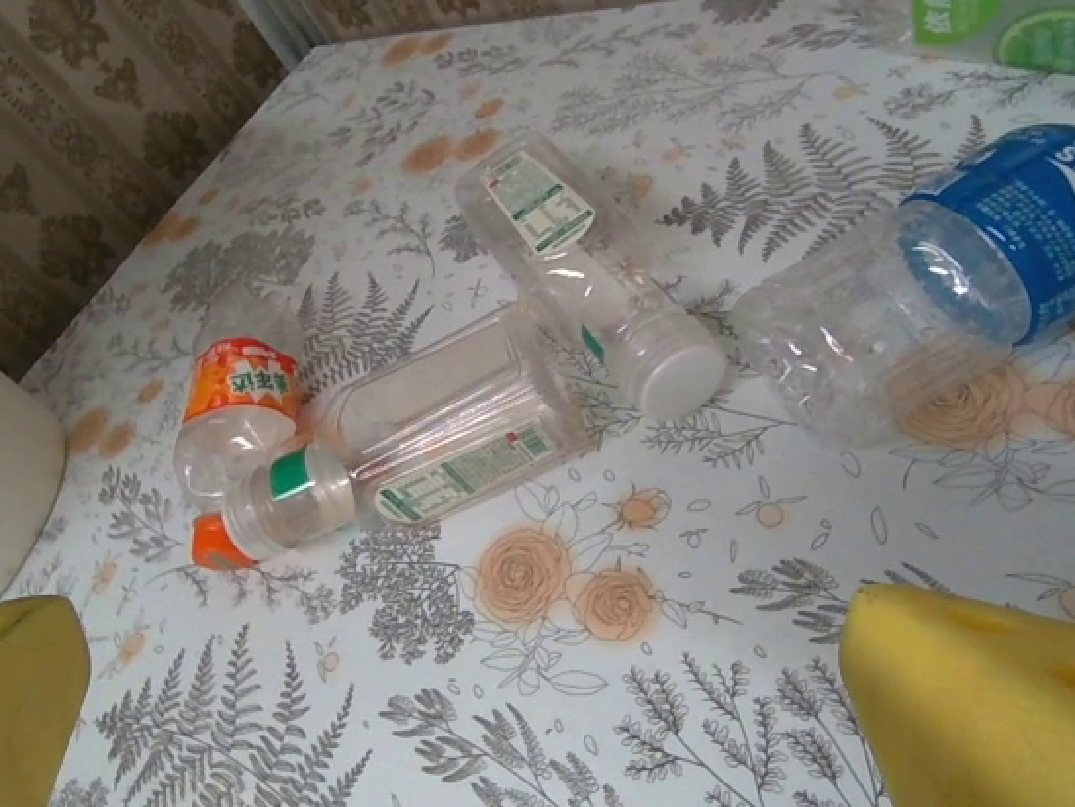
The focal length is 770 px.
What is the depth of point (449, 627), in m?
0.307
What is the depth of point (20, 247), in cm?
66.8
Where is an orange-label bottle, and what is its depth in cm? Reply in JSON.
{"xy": [239, 394], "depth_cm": 38.7}
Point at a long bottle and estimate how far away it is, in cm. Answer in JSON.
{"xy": [449, 445], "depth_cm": 30.1}
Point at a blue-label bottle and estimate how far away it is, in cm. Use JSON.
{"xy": [929, 279], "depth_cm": 23.8}
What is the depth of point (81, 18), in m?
0.672
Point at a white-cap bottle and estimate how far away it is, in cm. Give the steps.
Location: (606, 286)
Edge pixels: (548, 321), (641, 237)
Span in pixels = √((641 − 548)² + (321 − 237)²) = 125 px
Real span ≈ 5.5 cm
Depth = focal length × real span / span in pixels = 770 × 5.5 / 125 = 33.9 cm
